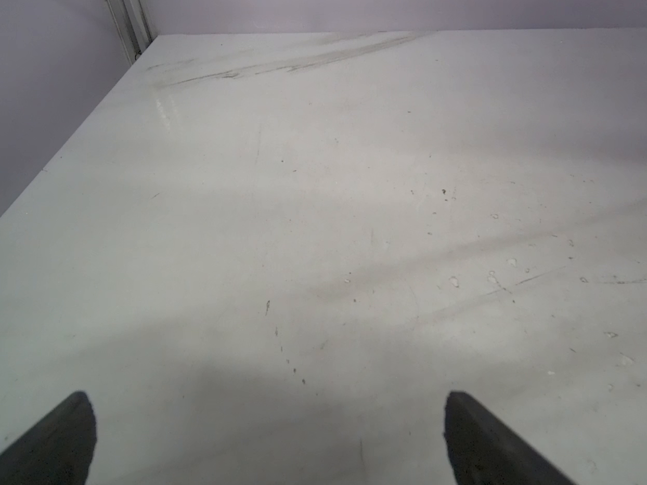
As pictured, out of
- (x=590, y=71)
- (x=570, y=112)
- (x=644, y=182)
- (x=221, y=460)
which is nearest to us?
(x=221, y=460)

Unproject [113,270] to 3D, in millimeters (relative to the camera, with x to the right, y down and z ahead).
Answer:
(-126, 15, 195)

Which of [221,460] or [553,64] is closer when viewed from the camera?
[221,460]

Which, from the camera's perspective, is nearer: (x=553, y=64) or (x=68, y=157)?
(x=68, y=157)

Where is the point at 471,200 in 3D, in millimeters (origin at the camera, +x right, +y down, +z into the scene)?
(87, -25, 226)

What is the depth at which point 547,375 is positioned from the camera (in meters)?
0.168

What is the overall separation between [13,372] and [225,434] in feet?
0.375

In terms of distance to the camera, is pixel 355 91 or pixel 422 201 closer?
pixel 422 201

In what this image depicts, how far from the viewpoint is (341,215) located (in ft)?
0.718

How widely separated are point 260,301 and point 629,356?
16.4cm

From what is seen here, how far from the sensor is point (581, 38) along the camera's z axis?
1.126 feet

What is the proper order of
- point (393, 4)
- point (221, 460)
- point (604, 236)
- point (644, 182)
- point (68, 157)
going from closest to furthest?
point (221, 460)
point (604, 236)
point (644, 182)
point (68, 157)
point (393, 4)

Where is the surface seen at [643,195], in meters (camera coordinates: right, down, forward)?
(0.181, -0.027, 0.228)

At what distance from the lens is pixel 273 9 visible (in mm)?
383

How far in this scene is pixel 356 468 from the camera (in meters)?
0.146

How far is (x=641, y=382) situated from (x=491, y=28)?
1.153 ft

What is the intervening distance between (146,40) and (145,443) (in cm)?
42.4

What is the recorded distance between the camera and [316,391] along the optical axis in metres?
0.161

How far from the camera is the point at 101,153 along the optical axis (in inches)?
10.13

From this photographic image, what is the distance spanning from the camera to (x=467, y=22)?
0.385 meters

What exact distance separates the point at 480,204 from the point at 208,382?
0.179 metres

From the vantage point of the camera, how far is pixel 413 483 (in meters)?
0.144

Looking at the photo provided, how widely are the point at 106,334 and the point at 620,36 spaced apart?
469mm
